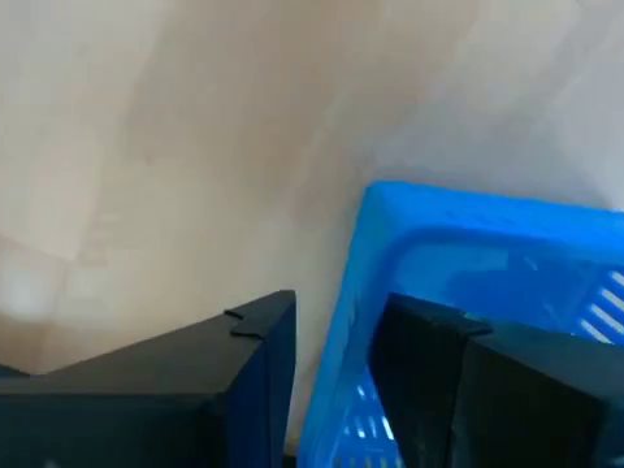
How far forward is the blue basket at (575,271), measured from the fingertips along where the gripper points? 2.8 cm
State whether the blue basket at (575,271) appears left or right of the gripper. right
